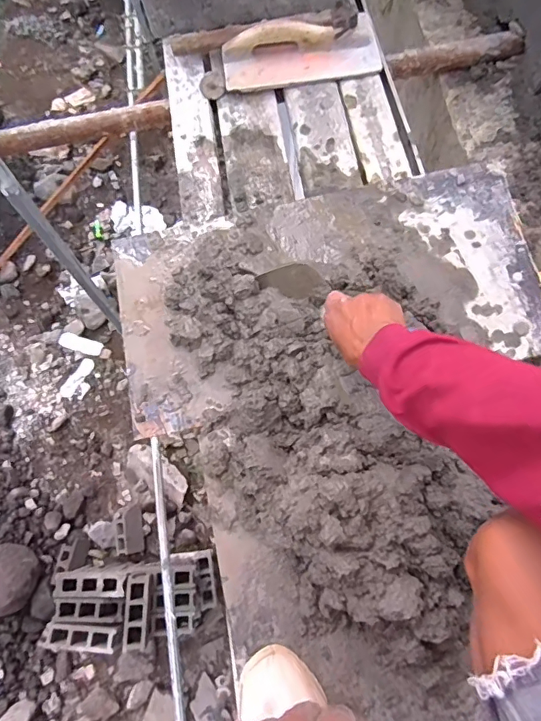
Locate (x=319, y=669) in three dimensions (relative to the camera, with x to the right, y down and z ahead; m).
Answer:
(0.066, 0.422, 0.653)

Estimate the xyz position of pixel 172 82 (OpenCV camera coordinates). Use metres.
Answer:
(-0.205, -0.582, 0.993)

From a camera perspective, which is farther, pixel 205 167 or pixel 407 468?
pixel 205 167

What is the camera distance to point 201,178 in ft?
2.97

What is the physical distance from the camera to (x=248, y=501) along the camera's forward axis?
0.68 meters

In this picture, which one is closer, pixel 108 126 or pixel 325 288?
pixel 325 288

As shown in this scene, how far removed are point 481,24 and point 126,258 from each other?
102.0 cm

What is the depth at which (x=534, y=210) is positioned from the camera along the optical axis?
95.7cm

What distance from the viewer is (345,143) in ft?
2.99

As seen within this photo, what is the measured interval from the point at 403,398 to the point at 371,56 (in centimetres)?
80.8

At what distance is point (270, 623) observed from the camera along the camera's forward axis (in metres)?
0.67

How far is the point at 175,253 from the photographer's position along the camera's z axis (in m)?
0.84

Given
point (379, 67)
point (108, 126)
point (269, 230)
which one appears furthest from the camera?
point (108, 126)

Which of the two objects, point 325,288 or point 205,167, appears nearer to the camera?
point 325,288

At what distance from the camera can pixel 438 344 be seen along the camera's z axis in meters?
0.47

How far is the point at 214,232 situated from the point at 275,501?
1.544 ft

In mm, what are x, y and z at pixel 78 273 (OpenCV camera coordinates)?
(-696, -317, 1716)

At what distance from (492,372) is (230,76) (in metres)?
0.85

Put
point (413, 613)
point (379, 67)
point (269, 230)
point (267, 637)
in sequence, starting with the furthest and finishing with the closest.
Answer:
point (379, 67)
point (269, 230)
point (267, 637)
point (413, 613)

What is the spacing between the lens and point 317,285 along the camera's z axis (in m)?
0.71

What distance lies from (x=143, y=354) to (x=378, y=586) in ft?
1.63

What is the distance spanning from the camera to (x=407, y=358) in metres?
0.48

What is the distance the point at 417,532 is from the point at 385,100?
801mm
